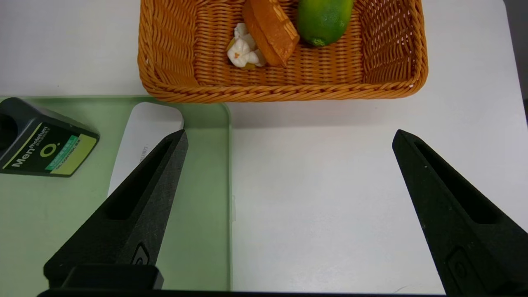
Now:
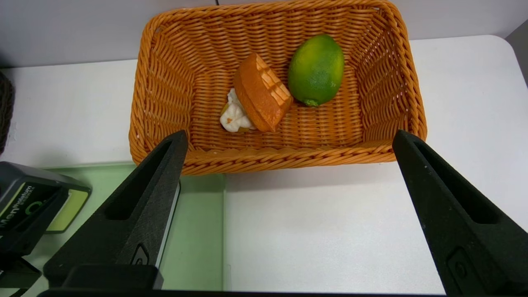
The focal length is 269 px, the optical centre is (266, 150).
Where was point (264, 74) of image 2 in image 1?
[274, 8]
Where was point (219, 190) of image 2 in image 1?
[225, 126]
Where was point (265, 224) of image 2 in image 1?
[268, 159]
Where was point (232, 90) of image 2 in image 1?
[239, 24]
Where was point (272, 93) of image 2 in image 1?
[284, 27]
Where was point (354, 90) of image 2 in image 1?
[357, 35]
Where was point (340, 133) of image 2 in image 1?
[341, 76]
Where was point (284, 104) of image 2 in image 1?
[295, 40]
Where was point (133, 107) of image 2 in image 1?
[141, 30]
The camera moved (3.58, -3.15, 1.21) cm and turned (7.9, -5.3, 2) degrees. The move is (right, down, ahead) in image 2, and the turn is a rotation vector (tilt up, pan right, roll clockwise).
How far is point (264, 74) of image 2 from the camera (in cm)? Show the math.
Match in image 1: (274, 8)
Lens distortion: small
With the camera's turn undone = (274, 8) rotated by (-7.9, 5.3, -2) degrees = (294, 51)
Disparity in x = 294 - 264 = 30 px
Pixels from centre = 294 - 266 = 28 px
Depth = (focal length * move right - pixels from centre * move ahead) / disparity = (269 * 3.58 - 28 * 1.21) / 30 = (963.02 - 33.88) / 30 = 929.14 / 30 = 31.0 cm
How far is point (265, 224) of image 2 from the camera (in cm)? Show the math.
Match in image 1: (268, 159)
Lens distortion: small
With the camera's turn undone = (268, 159) rotated by (-7.9, 5.3, -2) degrees = (294, 196)
Disparity in x = 294 - 265 = 29 px
Pixels from centre = 294 - 266 = 28 px
Depth = (focal length * move right - pixels from centre * move ahead) / disparity = (269 * 3.58 - 28 * 1.21) / 29 = (963.02 - 33.88) / 29 = 929.14 / 29 = 32.0 cm
